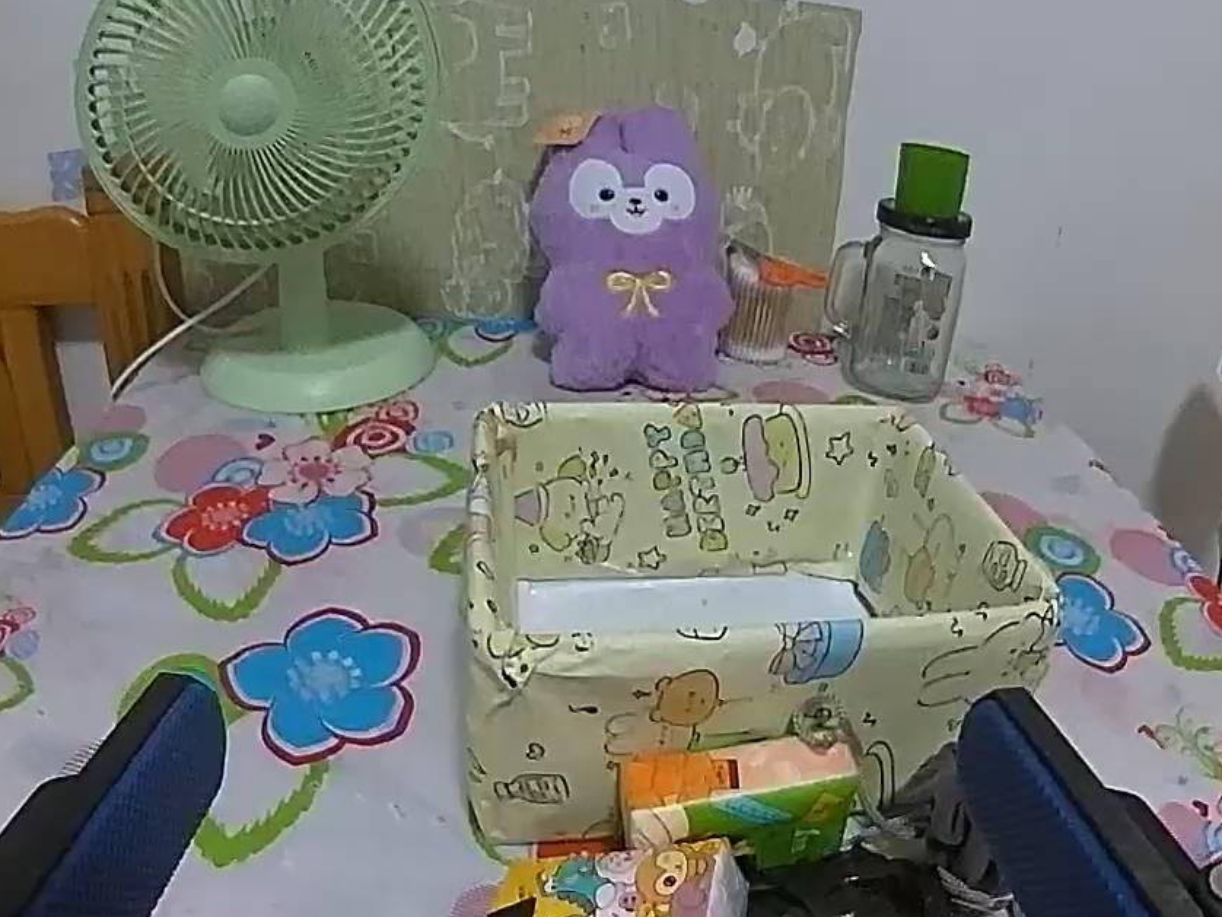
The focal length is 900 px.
Q: In actual dimensions, is the purple plush or the colourful tissue pack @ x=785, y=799 shorter in length?
A: the colourful tissue pack
Q: The purple plush stays where it is. Does the green fan need to be moved left or right to reach it?
A: right
Q: Using the pale green fabric storage box @ x=582, y=490 as the baseline, is the colourful tissue pack farther from the camera or closer to it?
A: closer
Q: In the photo, compared with the green fan, is the pale green fabric storage box @ x=582, y=490 down or up?
A: down
Q: In this photo, which way must the green fan travel vertically to reach the colourful tissue pack: up or down?
A: down
